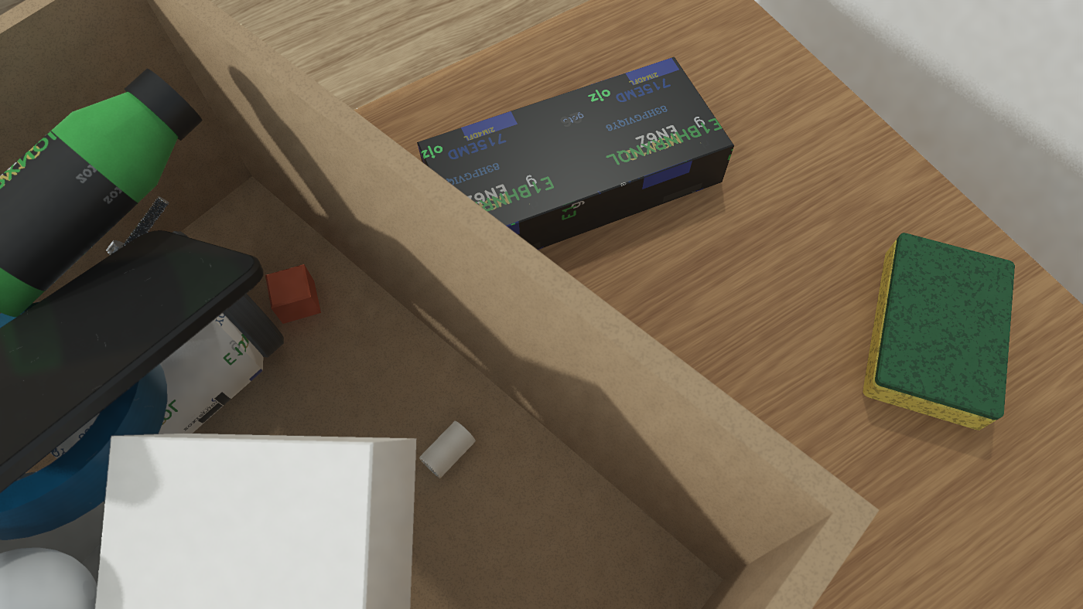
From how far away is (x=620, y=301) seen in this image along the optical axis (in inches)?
17.84

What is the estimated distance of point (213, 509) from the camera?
0.844ft

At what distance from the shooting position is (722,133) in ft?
1.510

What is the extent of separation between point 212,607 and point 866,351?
0.360m

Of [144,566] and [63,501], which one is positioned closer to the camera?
[144,566]

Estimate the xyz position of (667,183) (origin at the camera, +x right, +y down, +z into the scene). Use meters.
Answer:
(0.078, -0.075, 0.464)

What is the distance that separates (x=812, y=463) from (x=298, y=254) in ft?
1.122

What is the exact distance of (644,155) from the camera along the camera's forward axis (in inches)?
17.85

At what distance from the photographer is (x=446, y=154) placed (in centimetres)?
45.6

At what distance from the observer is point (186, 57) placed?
0.394 m

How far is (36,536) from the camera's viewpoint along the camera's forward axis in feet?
1.129

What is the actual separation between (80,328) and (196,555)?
0.357ft

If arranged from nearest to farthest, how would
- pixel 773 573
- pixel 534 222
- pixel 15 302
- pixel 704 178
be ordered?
1. pixel 773 573
2. pixel 15 302
3. pixel 534 222
4. pixel 704 178

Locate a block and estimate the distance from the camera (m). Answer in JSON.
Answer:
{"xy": [292, 294], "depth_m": 0.429}

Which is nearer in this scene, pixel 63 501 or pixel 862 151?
pixel 63 501

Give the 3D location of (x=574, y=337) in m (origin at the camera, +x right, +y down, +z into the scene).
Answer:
(0.012, 0.012, 0.280)

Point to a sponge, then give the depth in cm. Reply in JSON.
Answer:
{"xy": [941, 331], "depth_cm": 41.4}

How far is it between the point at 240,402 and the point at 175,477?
0.168m

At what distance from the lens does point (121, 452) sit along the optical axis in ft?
0.879
